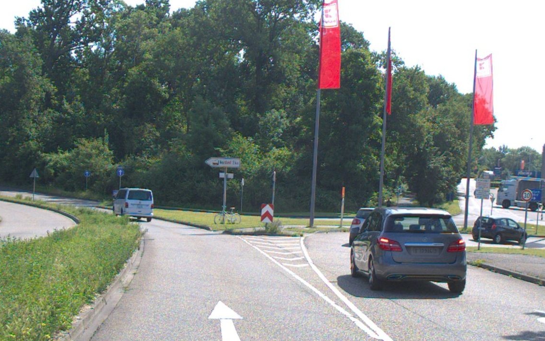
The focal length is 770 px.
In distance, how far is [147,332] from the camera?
914 cm

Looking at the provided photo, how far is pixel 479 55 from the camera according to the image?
5196 centimetres

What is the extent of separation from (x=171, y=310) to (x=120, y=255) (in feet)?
15.0

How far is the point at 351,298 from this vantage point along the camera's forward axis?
1316 centimetres

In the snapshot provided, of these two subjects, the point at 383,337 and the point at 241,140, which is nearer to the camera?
the point at 383,337

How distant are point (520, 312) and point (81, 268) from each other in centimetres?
716

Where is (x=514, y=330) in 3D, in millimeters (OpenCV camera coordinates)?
(3133, 1982, 10044)

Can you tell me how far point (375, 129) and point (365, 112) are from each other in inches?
172

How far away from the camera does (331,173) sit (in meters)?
77.6

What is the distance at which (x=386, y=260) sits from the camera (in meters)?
14.1

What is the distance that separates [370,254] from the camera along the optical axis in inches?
539

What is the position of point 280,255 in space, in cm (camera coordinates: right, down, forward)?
(23, 243, 2304)

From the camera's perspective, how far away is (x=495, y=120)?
170ft

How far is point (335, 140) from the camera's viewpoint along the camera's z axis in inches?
3068

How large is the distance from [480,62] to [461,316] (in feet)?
141

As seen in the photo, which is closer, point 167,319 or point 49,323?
point 49,323

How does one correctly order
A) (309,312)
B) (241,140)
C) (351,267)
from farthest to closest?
(241,140)
(351,267)
(309,312)

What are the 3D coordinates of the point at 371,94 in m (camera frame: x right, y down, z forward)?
(9.76, -7.18, 77.22)

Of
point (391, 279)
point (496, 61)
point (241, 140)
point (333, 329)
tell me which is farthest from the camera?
point (241, 140)

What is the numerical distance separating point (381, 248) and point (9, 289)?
23.7 feet

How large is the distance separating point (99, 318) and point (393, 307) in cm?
467

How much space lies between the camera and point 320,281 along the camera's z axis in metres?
16.1

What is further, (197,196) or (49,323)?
(197,196)
